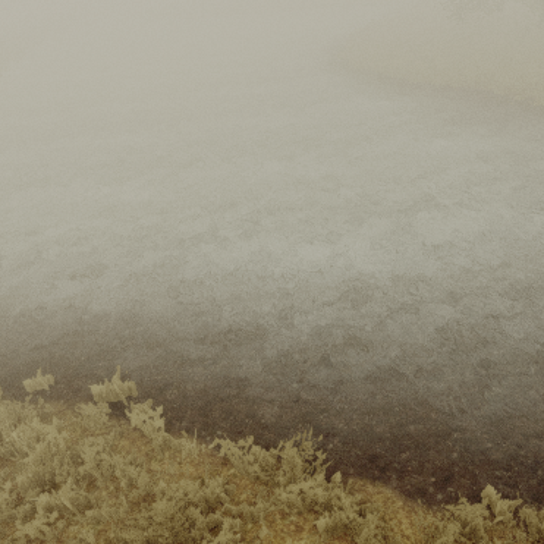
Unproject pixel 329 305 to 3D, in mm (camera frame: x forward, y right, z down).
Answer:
(8239, 973, 599)

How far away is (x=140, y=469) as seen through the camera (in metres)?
5.38

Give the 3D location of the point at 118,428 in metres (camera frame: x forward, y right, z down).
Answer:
(6.14, -2.09, 2.12)

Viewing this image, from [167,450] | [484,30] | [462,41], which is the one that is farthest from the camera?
[484,30]

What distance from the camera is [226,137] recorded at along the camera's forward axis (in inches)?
663

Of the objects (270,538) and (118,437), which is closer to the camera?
(270,538)

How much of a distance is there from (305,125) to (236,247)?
8.62m

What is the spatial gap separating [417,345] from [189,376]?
3.49 meters

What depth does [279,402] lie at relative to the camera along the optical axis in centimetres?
641

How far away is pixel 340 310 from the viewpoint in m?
8.11

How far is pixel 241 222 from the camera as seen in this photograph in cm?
1124

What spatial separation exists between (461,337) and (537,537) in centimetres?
309

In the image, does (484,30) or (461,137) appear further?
(484,30)

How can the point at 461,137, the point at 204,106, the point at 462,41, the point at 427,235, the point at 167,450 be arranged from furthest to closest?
1. the point at 462,41
2. the point at 204,106
3. the point at 461,137
4. the point at 427,235
5. the point at 167,450

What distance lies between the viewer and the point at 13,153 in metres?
17.3

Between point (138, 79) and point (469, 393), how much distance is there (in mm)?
26686

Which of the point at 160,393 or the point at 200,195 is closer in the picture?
the point at 160,393

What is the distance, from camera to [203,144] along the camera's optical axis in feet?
53.7

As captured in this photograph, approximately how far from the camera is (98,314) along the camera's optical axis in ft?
27.6

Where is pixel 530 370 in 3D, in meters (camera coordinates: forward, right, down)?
(6.68, 3.56, 1.38)
